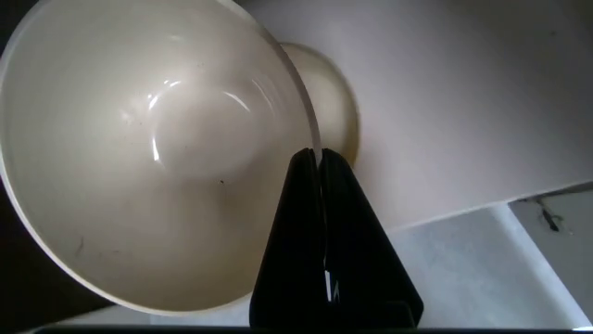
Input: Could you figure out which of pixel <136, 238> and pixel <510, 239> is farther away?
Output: Pixel <510, 239>
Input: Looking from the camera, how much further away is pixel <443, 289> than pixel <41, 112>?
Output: About 14.9 inches
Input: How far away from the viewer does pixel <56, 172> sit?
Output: About 6.3 inches
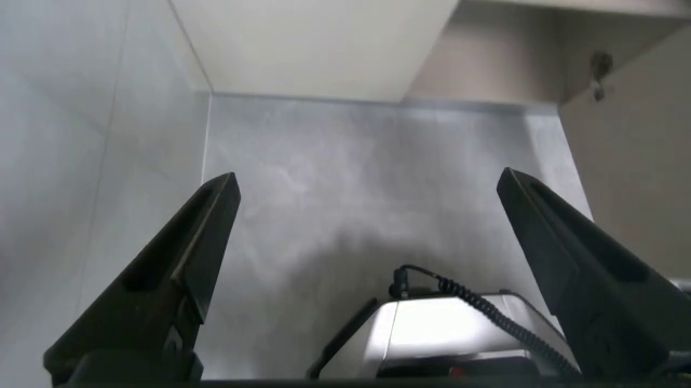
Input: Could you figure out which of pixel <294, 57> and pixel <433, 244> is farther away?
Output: Pixel <433, 244>
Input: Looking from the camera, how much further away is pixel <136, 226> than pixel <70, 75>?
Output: About 5.8 inches
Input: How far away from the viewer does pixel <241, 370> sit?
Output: About 27.7 inches
